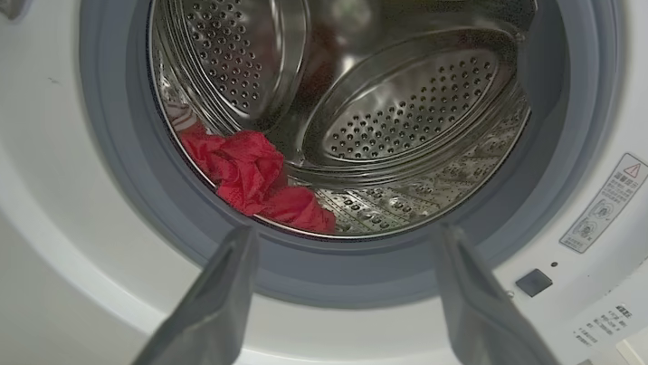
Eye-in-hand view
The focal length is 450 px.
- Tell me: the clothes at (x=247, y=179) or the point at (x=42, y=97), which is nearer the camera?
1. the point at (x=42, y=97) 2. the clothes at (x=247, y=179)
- 1. the point at (x=42, y=97)
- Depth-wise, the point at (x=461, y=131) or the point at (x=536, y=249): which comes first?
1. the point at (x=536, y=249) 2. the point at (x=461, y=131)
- 1. the point at (x=536, y=249)
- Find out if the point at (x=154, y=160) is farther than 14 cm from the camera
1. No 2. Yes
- 2. Yes
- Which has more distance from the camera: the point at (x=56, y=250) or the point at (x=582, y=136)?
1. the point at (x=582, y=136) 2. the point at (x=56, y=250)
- 2. the point at (x=56, y=250)
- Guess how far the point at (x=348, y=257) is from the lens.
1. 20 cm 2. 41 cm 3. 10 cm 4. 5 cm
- 2. 41 cm
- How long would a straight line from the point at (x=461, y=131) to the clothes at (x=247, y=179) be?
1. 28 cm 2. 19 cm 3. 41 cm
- 3. 41 cm
